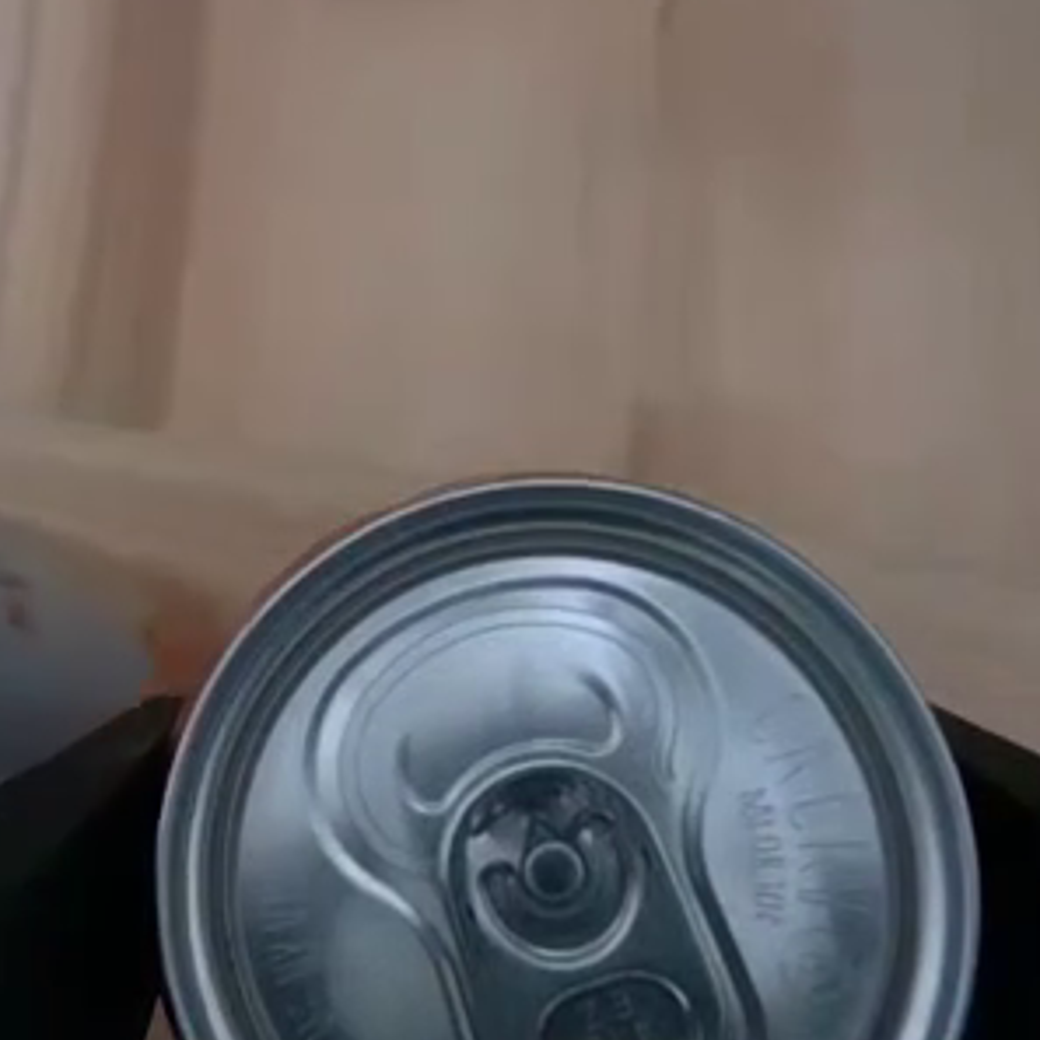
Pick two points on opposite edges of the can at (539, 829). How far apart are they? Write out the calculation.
Actual size ≈ 5.5 cm
Edges: (162, 829), (968, 829)
Size in the image = 968 - 162 = 806 px
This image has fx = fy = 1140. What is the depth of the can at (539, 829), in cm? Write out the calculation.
Distance = focal length × actual size / size in the image = 1140 × 5.5 / 806 = 7.8 cm
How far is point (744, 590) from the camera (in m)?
0.080
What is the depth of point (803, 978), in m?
0.075
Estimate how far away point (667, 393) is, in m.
0.258
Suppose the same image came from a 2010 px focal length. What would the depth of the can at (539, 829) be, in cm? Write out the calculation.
Distance = focal length × actual size / size in the image = 2010 × 5.5 / 806 = 13.7 cm
